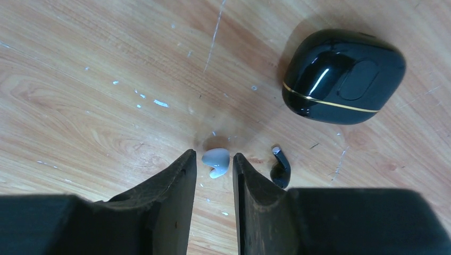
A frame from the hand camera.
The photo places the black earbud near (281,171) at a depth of 16 cm.
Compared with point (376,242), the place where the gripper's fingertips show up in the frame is higher.
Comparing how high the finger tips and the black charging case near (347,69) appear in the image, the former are lower.
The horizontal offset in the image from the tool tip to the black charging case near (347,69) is 6 cm right.
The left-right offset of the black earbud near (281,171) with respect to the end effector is 5 cm right.
